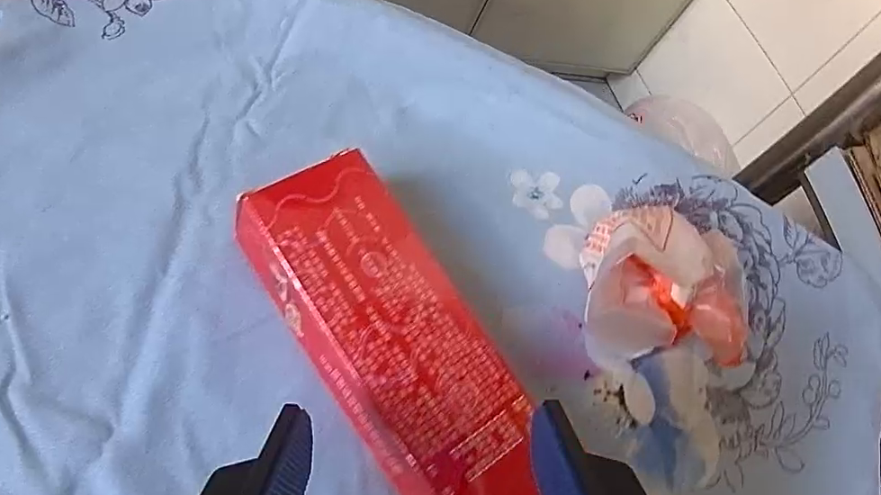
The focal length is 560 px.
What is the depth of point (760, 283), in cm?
23.5
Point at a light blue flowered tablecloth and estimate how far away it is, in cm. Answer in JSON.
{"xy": [68, 252], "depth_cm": 14.8}
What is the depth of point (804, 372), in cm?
22.7
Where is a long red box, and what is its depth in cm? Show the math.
Pixel: (392, 332)
Edges: (348, 420), (482, 329)
Apparent span = √((482 - 348)² + (420 - 329)²) = 162 px
Real span ≈ 4.5 cm
Depth = focal length · real span / apparent span = 560 · 4.5 / 162 = 15.6 cm
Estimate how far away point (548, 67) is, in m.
0.905
